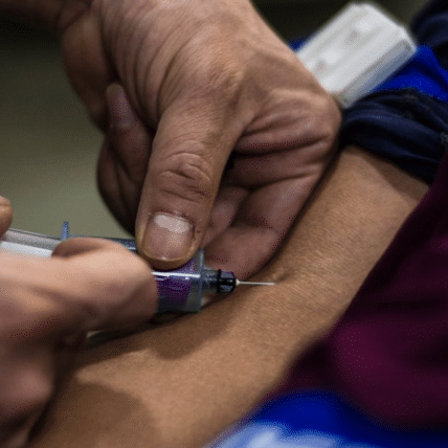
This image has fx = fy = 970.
Which one is closer to the lens, point (87, 5) or the syringe @ (166, 283), in this image?
the syringe @ (166, 283)
Is distance camera to point (428, 118) smaller than 30cm?
no
Judging from the image, how far is the syringe @ (166, 283) from point (428, 118), in cm?
roughly 12.0cm
I'd like the distance from the camera to point (422, 144). Give it in cm.
roughly 37.1cm
How much distance separates the camera from point (205, 372), in cm?
roughly 33.1cm
How far are point (87, 5) and point (205, 372) from each other, in cm?
roughly 20.7cm
